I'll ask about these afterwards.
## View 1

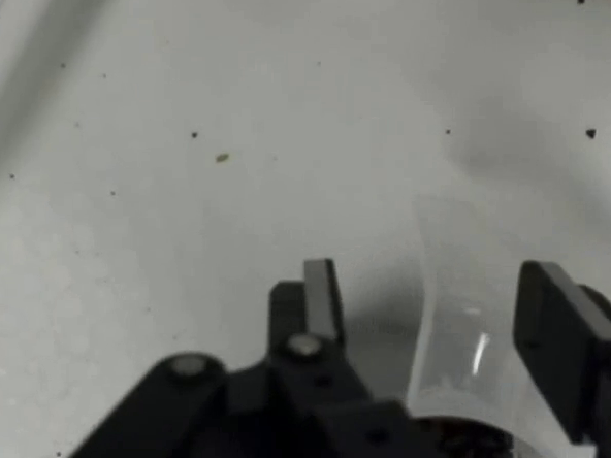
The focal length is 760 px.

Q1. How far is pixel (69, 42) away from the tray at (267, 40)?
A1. 63 millimetres

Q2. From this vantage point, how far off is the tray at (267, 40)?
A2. 244 millimetres

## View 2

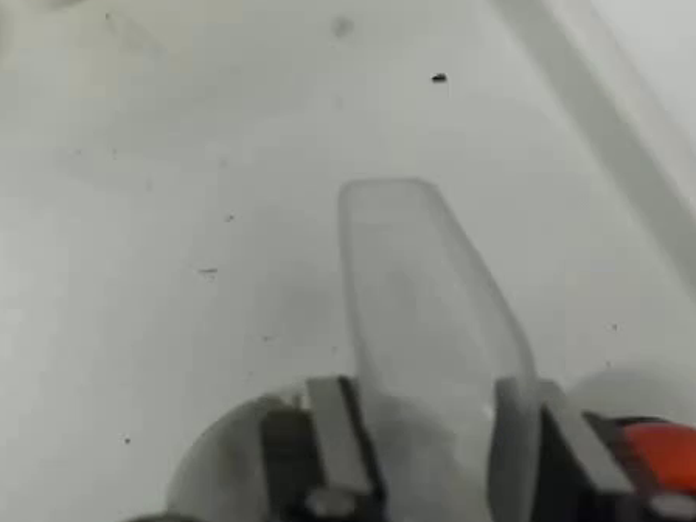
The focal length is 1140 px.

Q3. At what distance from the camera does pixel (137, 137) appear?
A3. 380 millimetres

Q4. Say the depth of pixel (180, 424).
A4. 359 millimetres

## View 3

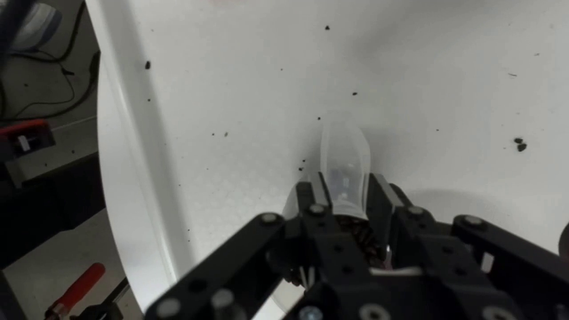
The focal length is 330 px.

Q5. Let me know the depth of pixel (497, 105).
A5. 245 millimetres

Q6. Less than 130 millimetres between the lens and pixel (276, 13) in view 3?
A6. no

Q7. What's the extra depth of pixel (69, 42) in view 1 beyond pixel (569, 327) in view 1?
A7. 98 millimetres

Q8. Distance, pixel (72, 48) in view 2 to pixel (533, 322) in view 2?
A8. 179 millimetres

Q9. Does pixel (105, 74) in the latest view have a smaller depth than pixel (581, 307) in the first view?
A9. no

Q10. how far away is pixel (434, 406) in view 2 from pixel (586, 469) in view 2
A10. 25 millimetres

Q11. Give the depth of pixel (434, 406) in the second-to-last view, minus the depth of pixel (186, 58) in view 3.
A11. -108 millimetres

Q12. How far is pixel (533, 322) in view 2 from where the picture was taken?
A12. 382 millimetres

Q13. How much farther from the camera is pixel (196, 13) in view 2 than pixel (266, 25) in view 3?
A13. 141 millimetres

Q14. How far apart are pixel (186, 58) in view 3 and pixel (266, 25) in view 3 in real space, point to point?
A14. 72 millimetres

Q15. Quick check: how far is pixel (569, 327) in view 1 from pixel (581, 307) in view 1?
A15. 5 millimetres

